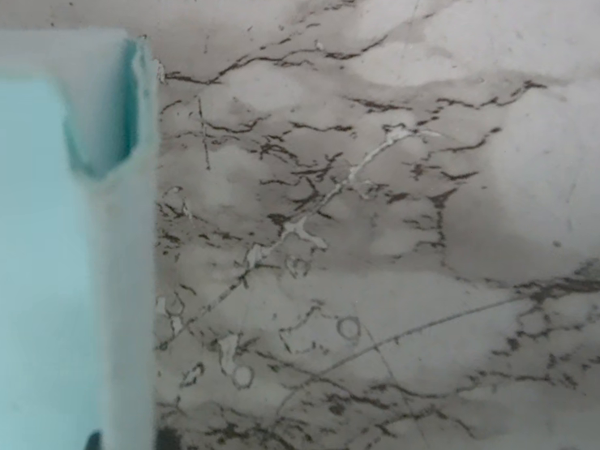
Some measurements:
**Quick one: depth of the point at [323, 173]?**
roughly 155 millimetres

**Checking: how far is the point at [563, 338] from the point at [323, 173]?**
roughly 65 millimetres

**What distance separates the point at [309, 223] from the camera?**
roughly 152 millimetres

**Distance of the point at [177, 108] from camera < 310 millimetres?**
yes

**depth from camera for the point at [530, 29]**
roughly 170 millimetres

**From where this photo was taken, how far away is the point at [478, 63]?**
roughly 166 millimetres

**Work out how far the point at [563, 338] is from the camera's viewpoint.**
roughly 158 millimetres

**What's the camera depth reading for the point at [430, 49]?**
roughly 165 millimetres

